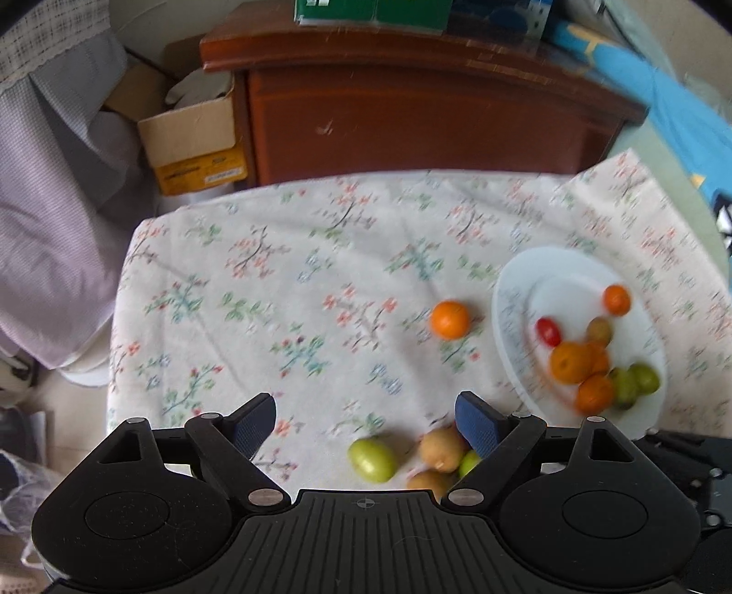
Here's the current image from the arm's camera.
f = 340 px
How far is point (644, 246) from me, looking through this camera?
31.9 centimeters
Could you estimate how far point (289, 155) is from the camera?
28.2 centimeters
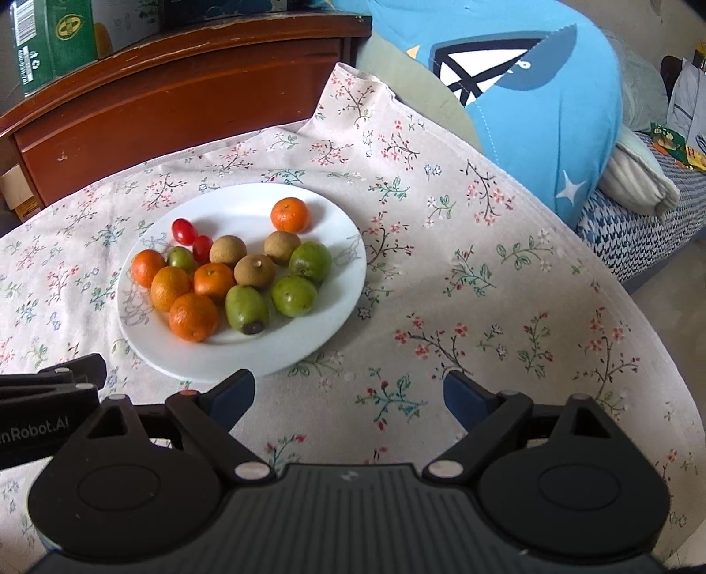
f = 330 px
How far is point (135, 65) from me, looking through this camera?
22.3 centimeters
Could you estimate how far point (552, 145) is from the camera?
16.8 centimeters
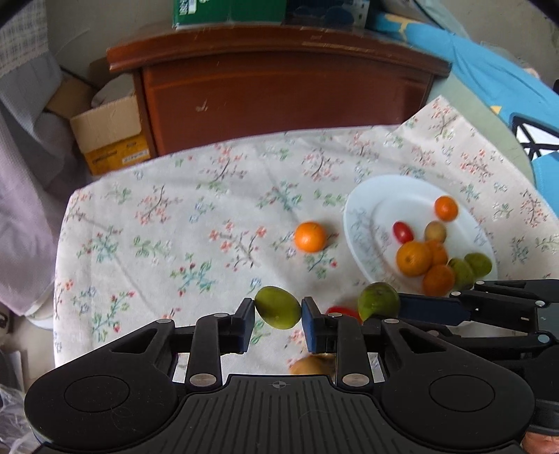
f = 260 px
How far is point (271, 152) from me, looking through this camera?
31.8 centimeters
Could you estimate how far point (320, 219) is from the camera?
27.1 centimeters
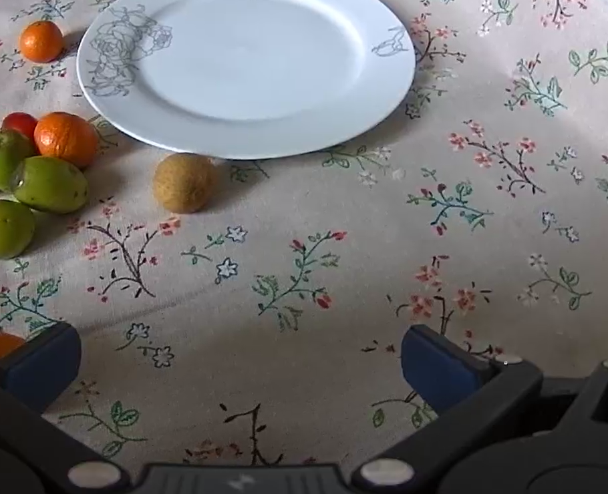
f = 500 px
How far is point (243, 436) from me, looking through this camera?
17.2 centimeters
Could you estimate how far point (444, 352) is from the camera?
11.3 centimeters
